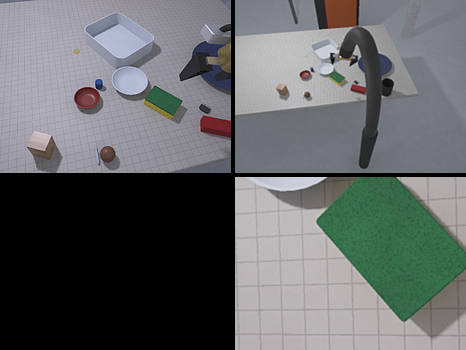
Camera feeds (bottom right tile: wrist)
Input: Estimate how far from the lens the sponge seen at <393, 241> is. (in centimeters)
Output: It's roughly 26.4 cm from the lens.
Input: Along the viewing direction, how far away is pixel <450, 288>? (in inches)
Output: Roughly 11.1 in.
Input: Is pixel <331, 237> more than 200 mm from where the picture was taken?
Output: Yep.
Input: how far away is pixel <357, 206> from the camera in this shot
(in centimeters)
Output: Close to 27.2 cm.
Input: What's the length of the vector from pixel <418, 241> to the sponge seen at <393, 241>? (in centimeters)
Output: About 1.8 cm, straight-line.
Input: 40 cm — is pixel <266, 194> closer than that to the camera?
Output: Yep.
